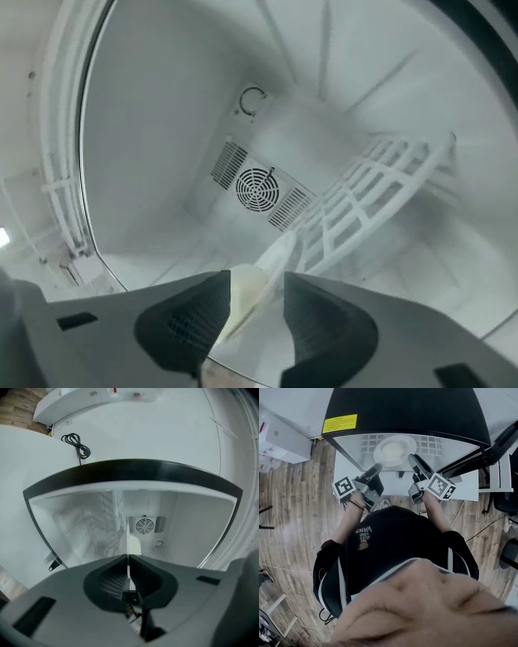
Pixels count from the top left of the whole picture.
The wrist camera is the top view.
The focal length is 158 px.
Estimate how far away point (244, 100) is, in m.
0.24
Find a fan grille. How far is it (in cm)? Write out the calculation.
Pixel: (257, 185)
Edge pixels: (252, 168), (262, 211)
Apparent size = sqrt((262 - 252)**2 + (211 - 168)**2) = 44 px
True size ~ 8.1 cm
Distance = focal length * true size / apparent size = 158 * 8.1 / 44 = 29.1 cm
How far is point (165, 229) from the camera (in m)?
0.30
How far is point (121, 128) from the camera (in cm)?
13.2
